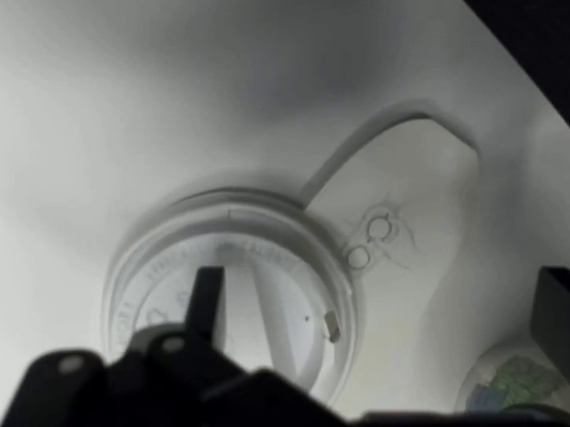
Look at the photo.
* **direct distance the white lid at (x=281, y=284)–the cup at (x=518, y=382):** 91 mm
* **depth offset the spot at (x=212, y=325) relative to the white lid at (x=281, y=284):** -79 mm
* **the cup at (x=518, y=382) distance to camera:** 205 mm
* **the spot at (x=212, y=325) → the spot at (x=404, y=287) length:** 110 mm
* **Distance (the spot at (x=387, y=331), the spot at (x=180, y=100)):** 115 mm
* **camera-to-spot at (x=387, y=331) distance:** 220 mm
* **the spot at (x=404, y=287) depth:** 217 mm
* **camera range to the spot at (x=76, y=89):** 182 mm
